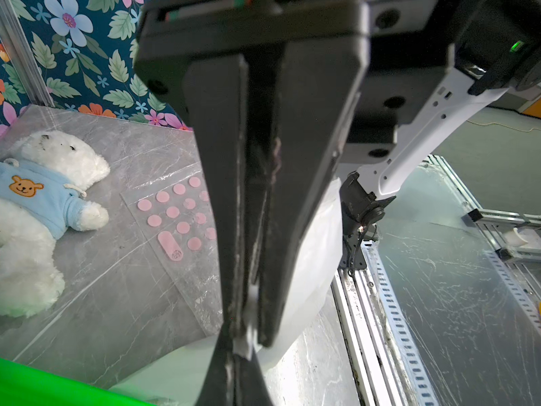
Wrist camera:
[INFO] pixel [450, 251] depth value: 0.638 metres
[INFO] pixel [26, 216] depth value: 0.284 metres
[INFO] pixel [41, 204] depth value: 0.298 metres
